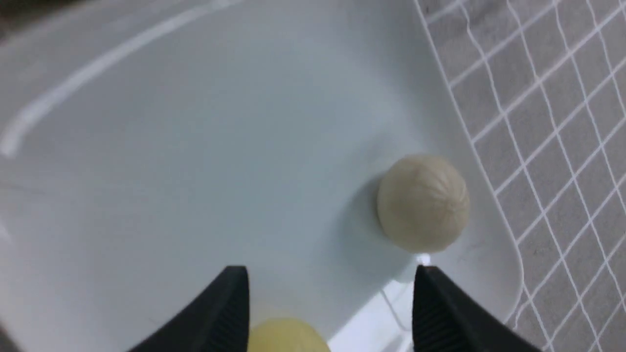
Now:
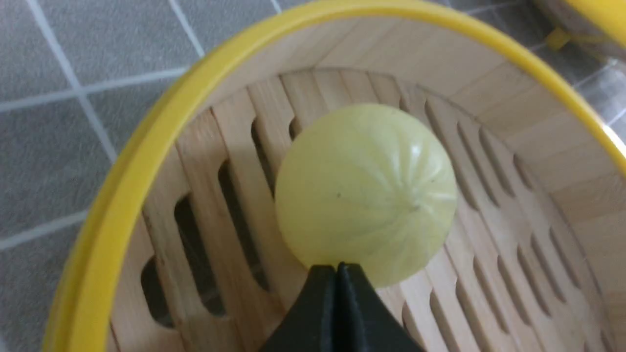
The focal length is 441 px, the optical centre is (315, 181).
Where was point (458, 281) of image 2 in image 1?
out of view
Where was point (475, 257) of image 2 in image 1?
out of view
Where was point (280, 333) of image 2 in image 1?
on the gripper
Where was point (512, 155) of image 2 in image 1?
out of view
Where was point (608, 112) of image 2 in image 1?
out of view
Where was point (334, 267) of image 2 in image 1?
on the gripper
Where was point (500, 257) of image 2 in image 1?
out of view
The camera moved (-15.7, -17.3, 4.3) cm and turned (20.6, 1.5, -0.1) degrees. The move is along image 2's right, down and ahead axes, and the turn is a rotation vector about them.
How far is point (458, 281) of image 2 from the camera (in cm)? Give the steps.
Match in image 1: out of view, so can't triangulate
Depth by eye ~ 17.1 cm
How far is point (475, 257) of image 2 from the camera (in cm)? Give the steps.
Match in image 1: out of view, so can't triangulate
Depth by eye ~ 17.9 cm
